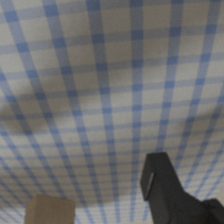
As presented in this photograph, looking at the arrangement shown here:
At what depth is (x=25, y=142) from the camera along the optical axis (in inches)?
5.79

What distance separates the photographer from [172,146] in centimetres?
16.0

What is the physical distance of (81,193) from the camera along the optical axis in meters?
0.211

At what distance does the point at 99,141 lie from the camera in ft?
0.490

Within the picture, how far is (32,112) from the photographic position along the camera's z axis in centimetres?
12.6

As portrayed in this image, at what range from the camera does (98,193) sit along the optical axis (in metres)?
0.212

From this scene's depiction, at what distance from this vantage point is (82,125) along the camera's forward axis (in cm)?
13.6

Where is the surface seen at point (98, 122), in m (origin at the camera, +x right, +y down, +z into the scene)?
(-0.007, 0.005, 0.135)

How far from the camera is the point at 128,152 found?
161 millimetres

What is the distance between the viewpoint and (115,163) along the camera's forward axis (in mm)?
170
